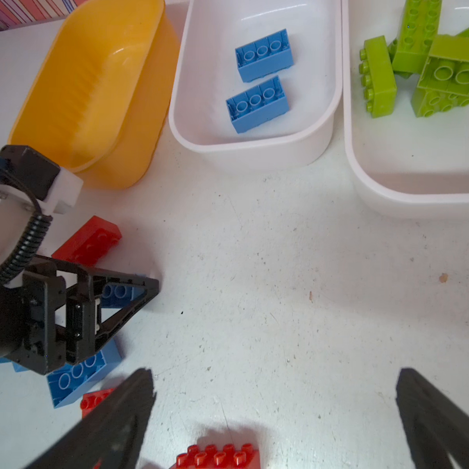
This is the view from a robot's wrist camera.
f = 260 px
Before approaching the blue studded plastic brick at (264, 57), how far must I move horizontally and vertically to be lined up?
0.5 cm to the left, 12.0 cm up
How much lateral travel brings the tool tip in line with the red lego at (87, 246)?
19.7 cm to the left
Before approaching the white container at (285, 144), how far must I move horizontally and vertically to be lined up?
1.3 cm to the right, 5.1 cm up
how far till the fingertips are even with the white container at (285, 144)
16.1 cm
Would moving the gripper 20 cm in its pointing direction leave it still before the blue studded plastic brick at (264, 57)? Yes or no?
Yes
Compute the distance along the gripper's forward axis from the finger tips to the red lego at (87, 246).
18.9 cm
